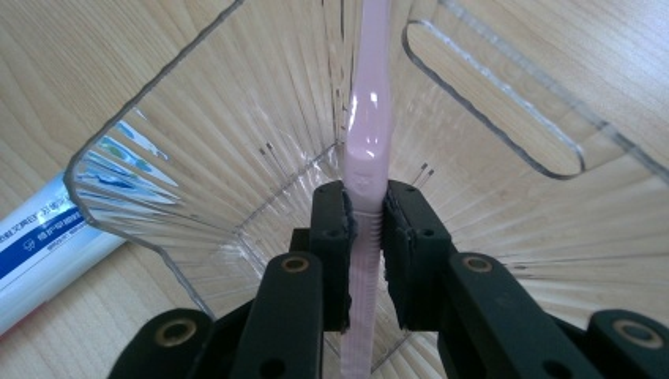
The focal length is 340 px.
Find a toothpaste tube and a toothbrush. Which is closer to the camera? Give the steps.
Toothpaste tube: pixel (52, 247), depth: about 15.8 cm
Toothbrush: pixel (370, 122), depth: about 8.6 cm
Compare the depths: 8.6 < 15.8
Closer to the camera: toothbrush
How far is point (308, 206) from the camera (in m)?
0.181
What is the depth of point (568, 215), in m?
0.175
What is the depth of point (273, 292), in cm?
6.2
